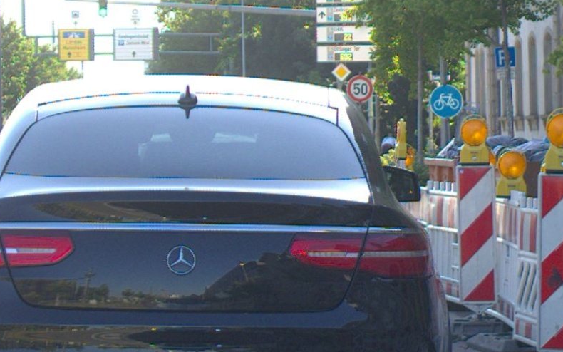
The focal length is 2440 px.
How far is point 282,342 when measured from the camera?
831cm

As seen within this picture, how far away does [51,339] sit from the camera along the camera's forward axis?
8.31 m

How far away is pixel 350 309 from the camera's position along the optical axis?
8359 mm

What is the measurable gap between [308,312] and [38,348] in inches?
36.5

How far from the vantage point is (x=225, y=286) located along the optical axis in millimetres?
8222

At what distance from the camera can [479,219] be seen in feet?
59.1

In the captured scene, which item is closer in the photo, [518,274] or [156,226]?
[156,226]

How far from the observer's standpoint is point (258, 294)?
829cm

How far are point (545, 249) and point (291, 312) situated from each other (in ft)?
27.7

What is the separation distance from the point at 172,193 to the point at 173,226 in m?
0.18

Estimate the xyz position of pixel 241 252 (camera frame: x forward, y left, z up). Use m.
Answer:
(8.29, 0.14, -0.26)

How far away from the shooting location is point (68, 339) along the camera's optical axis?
8313 mm

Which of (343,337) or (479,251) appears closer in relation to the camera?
(343,337)

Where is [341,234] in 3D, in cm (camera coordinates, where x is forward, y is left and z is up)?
(836, -20, -20)

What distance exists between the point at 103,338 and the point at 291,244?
28.0 inches

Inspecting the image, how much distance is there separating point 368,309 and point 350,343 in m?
0.13

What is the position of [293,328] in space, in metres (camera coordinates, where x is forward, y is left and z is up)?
(8.28, -0.04, -0.51)

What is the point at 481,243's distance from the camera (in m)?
18.1

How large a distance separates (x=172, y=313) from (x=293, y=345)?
0.42 metres

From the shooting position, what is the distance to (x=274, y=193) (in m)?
8.49
